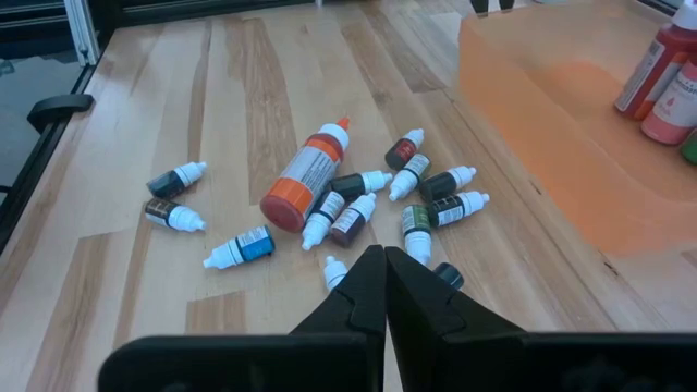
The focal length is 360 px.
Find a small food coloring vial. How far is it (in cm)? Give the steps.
Location: (172, 216)
Opposite edges: (144, 207), (205, 225)
Size in pixels = √((205 − 144)² + (225 − 207)²) = 64 px
Actual size ≈ 4.9 cm
Depth = focal length × actual size ÷ size in pixels = 360 × 4.9 ÷ 64 = 27.6 cm
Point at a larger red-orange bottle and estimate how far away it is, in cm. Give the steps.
Location: (298, 186)
Opposite edges: (292, 160), (328, 182)
Size in pixels = √((328 − 292)² + (182 − 160)²) = 42 px
Actual size ≈ 3.2 cm
Depth = focal length × actual size ÷ size in pixels = 360 × 3.2 ÷ 42 = 27.4 cm
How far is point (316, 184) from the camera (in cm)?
26.1
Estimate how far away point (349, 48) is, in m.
0.451
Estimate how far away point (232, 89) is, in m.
0.398
